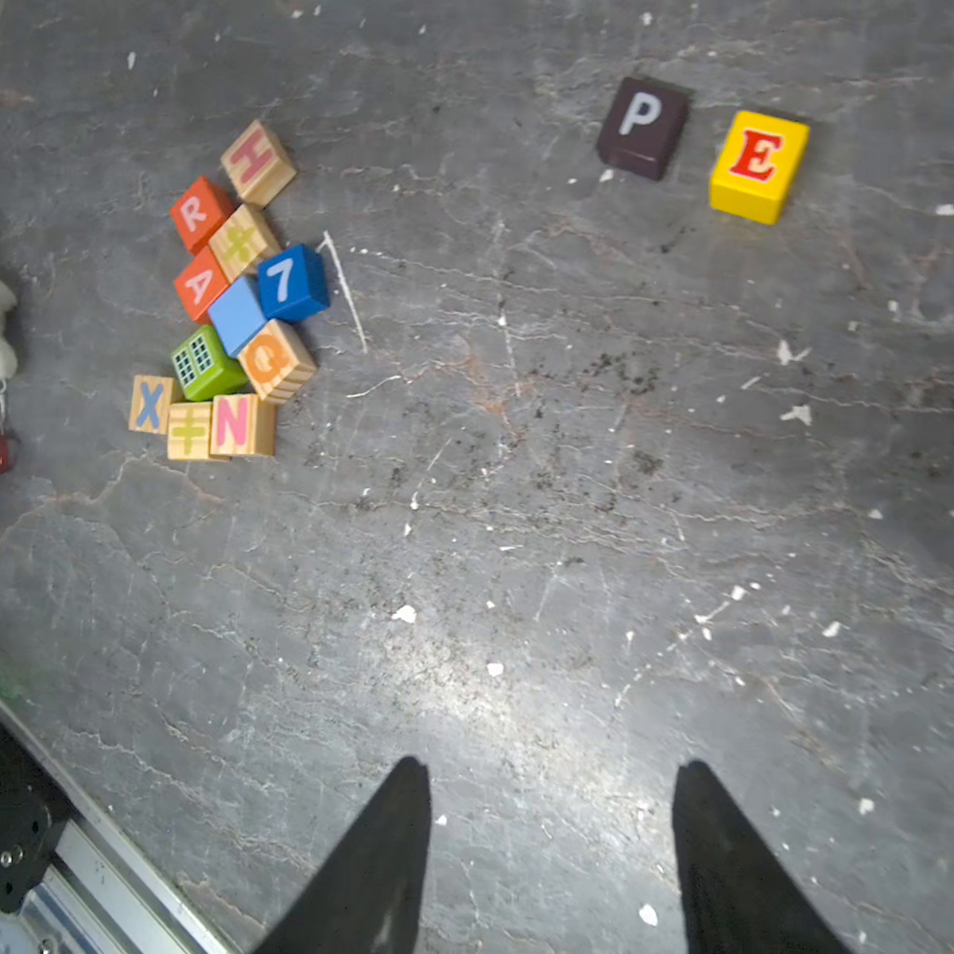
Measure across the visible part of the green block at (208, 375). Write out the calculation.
Physical size ~ 3.3 cm
Opposite edges: (185, 341), (221, 394)
Size in pixels = sqrt((221 - 185)**2 + (394 - 341)**2) = 64 px
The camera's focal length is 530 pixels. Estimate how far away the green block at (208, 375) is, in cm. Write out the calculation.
Depth = focal length * physical size / size in pixels = 530 * 3.3 / 64 = 27.3 cm
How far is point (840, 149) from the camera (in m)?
0.219
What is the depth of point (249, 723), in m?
0.286
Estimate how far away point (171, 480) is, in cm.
31.1
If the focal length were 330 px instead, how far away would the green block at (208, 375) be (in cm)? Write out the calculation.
Depth = focal length * physical size / size in pixels = 330 * 3.3 / 64 = 17.0 cm
